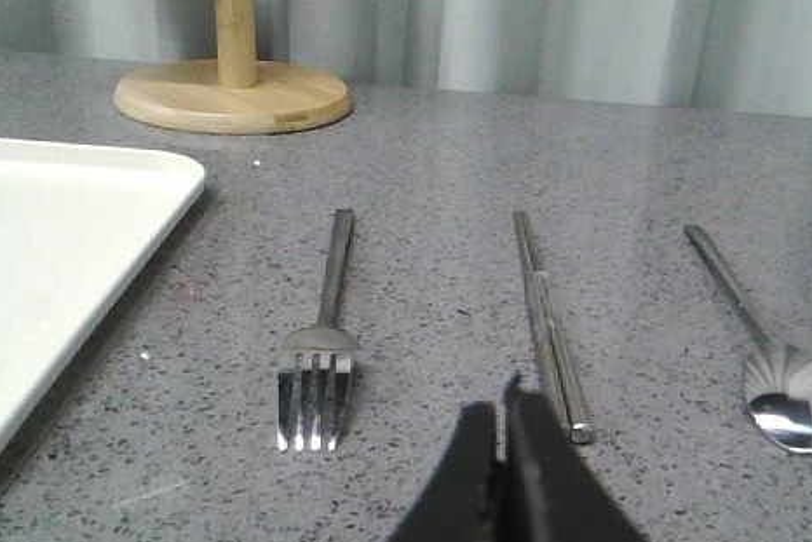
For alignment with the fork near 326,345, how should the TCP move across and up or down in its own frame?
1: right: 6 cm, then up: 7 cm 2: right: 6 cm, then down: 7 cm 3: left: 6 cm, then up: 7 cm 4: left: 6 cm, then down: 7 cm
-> 4: left: 6 cm, then down: 7 cm
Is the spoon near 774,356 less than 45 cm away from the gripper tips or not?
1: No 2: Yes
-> 2: Yes
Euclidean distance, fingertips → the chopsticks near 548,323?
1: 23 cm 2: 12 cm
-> 1: 23 cm
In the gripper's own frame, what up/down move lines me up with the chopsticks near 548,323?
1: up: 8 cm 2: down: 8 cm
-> 2: down: 8 cm
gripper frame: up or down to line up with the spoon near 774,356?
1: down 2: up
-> 1: down
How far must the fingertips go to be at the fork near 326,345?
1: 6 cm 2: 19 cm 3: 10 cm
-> 2: 19 cm
